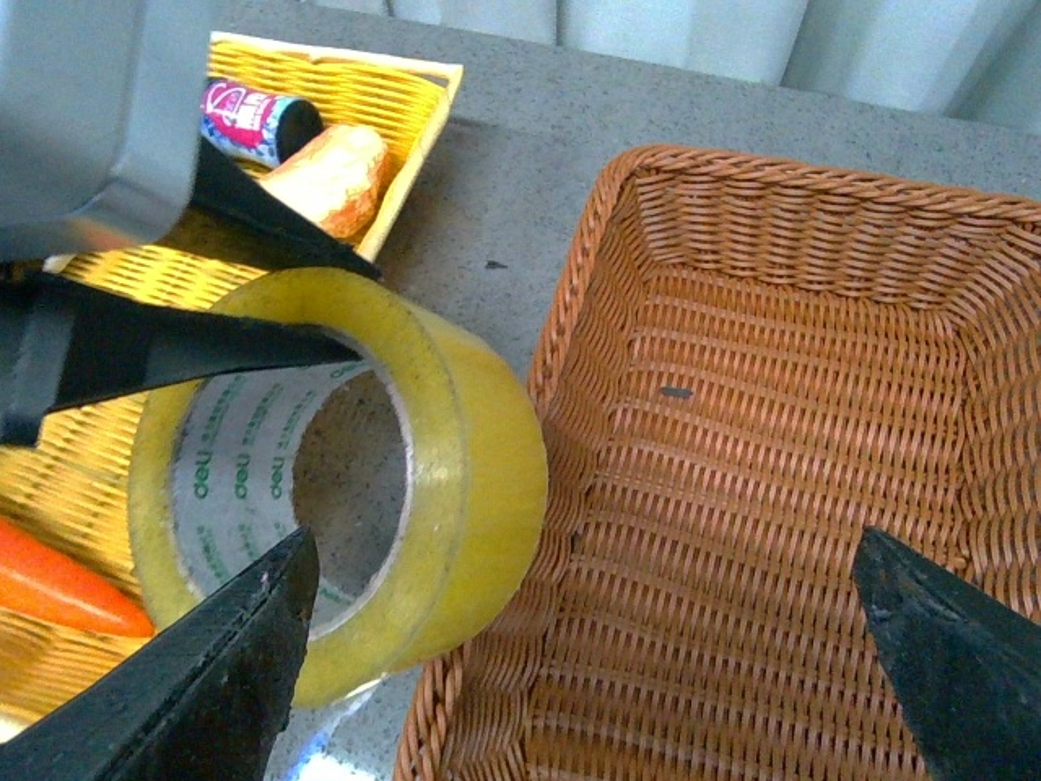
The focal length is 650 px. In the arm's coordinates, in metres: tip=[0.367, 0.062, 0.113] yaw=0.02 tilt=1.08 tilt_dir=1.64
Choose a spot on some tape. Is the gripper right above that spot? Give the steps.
Tape: at (244, 456)
Going straight down, the gripper lands at: (576, 703)
Error right in the image ≈ -0.101 m
Error up in the image ≈ 0.056 m
Image right, in the arm's axes = (cos(yaw), sin(yaw)) = (cos(0.02), sin(0.02)) = (1.000, 0.020)
Image up, in the arm's axes = (-sin(yaw), cos(yaw)) = (-0.020, 1.000)
Move = error right × image right + error up × image up = -0.101 × (1.000, 0.020) + 0.056 × (-0.020, 1.000) = (-0.102, 0.054) m
New position = tip + move = (0.367, 0.062) + (-0.102, 0.054) = (0.265, 0.116) m
Length of the move = √((-0.102)² + 0.054²) = 0.115 m
Lined up (within 0.02 m)? 0.115 ≥ 0.02, so no
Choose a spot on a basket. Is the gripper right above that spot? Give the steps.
Basket: at (789, 353)
Going straight down, the gripper lands at: (576, 703)
Error right in the image ≈ 0.115 m
Error up in the image ≈ 0.165 m
Image right, in the arm's axes = (cos(yaw), sin(yaw)) = (cos(0.02), sin(0.02)) = (1.000, 0.020)
Image up, in the arm's axes = (-sin(yaw), cos(yaw)) = (-0.020, 1.000)
Move = error right × image right + error up × image up = 0.115 × (1.000, 0.020) + 0.165 × (-0.020, 1.000) = (0.112, 0.167) m
New position = tip + move = (0.367, 0.062) + (0.112, 0.167) = (0.479, 0.229) m
Length of the move = √(0.112² + 0.167²) = 0.201 m
Lined up (within 0.02 m)? 0.201 ≥ 0.02, so no
